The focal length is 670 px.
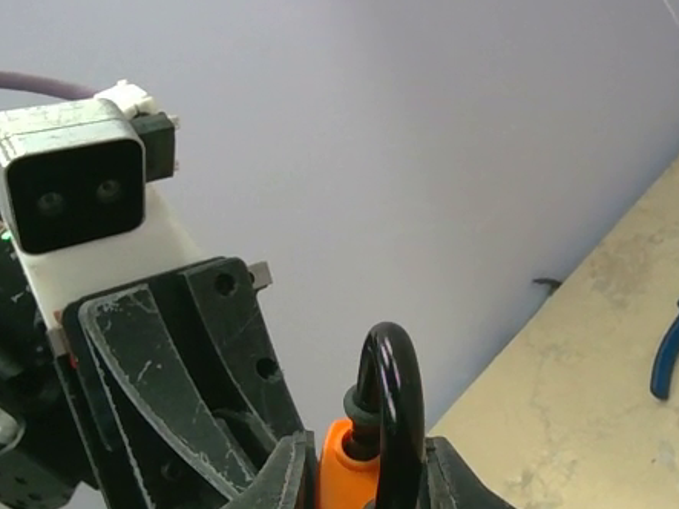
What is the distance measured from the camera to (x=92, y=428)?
0.224m

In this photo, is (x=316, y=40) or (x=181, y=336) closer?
(x=181, y=336)

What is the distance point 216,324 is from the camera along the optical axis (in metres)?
0.222

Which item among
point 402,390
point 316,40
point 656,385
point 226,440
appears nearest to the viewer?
point 402,390

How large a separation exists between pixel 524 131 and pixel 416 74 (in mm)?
152

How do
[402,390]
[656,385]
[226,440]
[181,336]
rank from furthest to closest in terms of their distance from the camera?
[656,385]
[181,336]
[226,440]
[402,390]

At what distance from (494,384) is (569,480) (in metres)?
0.195

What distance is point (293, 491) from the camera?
0.093m

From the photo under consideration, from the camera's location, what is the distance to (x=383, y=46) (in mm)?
739

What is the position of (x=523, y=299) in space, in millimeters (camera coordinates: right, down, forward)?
(235, 58, 835)

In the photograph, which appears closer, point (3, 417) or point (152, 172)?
point (152, 172)

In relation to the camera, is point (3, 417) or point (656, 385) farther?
point (656, 385)

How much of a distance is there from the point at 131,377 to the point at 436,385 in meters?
0.660

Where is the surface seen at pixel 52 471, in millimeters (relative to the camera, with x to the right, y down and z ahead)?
(-134, 102, 312)

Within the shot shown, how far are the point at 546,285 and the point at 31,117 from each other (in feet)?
2.388

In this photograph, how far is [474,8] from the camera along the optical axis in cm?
75.8

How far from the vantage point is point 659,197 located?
785 mm

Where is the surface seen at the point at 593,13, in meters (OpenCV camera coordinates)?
(0.304, -0.287, 0.794)

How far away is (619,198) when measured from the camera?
2.777 feet

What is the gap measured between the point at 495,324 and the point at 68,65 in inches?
21.88

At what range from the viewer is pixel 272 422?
0.687ft

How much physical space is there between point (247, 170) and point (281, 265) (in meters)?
0.110

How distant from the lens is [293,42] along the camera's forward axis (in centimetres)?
71.5
